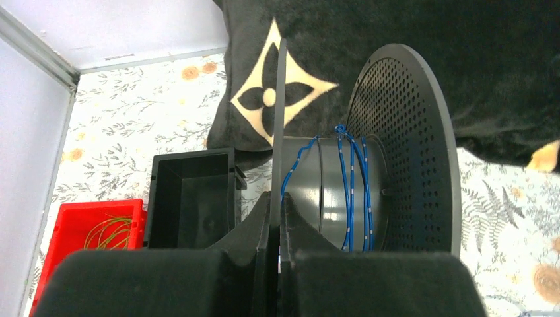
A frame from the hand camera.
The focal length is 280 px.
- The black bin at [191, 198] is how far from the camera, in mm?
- 453 mm
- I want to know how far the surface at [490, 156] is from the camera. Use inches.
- 16.6 in
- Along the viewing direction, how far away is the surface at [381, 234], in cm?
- 15.1 cm
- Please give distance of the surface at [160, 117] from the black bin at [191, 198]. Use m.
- 0.177 m
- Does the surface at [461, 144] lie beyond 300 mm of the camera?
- yes
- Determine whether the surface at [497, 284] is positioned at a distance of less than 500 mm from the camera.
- yes
